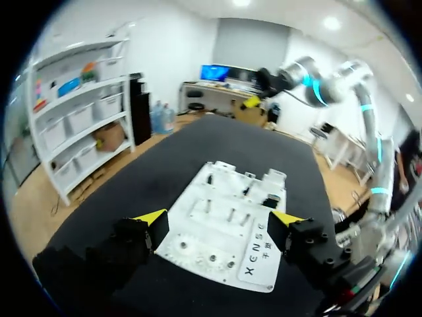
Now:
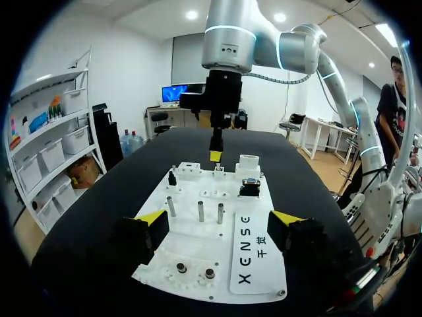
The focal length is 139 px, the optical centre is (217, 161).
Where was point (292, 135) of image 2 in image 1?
[318, 142]
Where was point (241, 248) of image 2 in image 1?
[253, 248]
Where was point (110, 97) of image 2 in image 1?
[147, 67]
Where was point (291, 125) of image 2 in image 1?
[320, 133]
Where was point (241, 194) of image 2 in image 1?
[263, 204]
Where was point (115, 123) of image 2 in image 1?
[148, 94]
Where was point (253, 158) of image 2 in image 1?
[280, 175]
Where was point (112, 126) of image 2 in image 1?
[144, 96]
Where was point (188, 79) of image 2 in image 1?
[229, 61]
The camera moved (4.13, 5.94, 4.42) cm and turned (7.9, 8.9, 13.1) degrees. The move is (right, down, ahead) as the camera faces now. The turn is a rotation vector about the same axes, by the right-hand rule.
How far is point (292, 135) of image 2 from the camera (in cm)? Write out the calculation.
Match in image 1: (318, 142)
Lens distortion: too large to triangulate
Depth by eye ≈ 286.6 cm
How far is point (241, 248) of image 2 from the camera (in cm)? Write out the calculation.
Match in image 1: (253, 248)
Lens distortion: too large to triangulate
Depth by eye ≈ 16.7 cm
